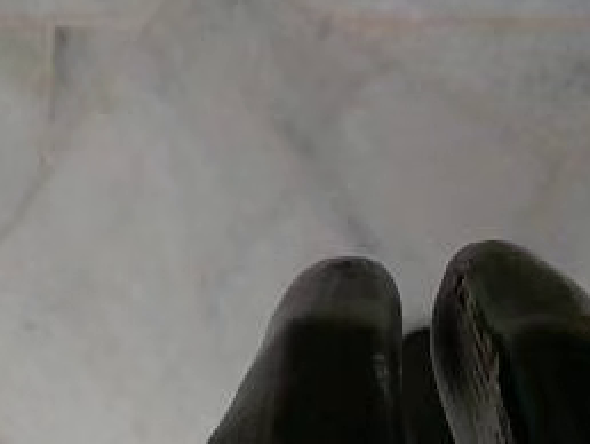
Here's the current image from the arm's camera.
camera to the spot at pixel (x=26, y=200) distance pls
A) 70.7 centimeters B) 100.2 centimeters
A

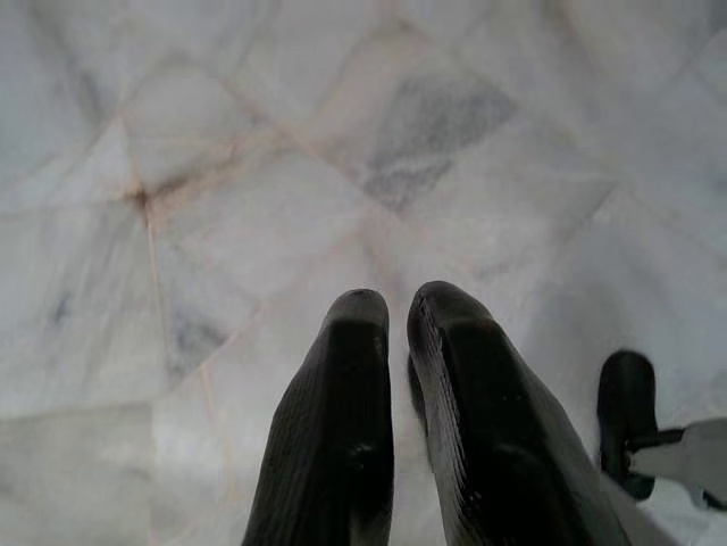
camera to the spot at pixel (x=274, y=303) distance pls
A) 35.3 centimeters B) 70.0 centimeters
B

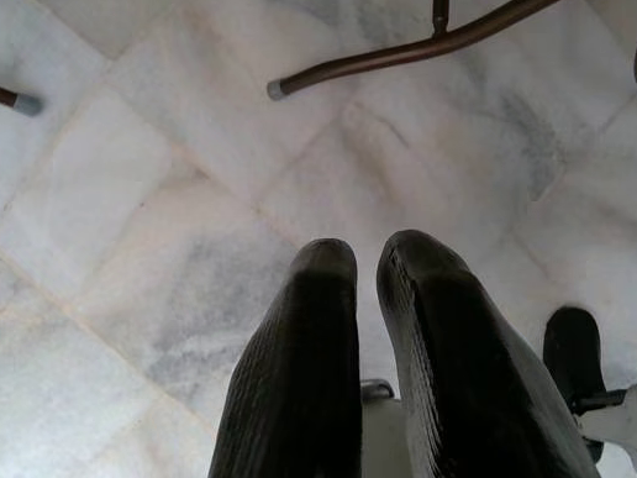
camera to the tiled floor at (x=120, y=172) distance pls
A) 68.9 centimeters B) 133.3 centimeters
A

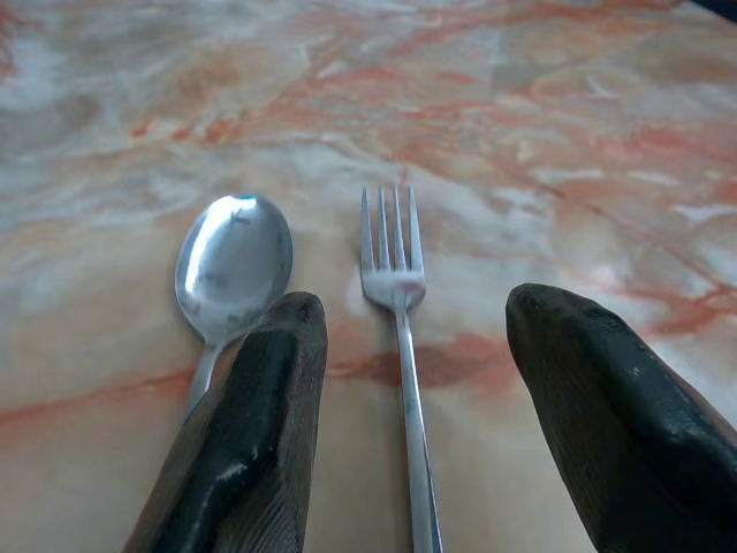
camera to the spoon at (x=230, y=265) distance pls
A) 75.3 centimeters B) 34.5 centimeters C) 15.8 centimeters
C

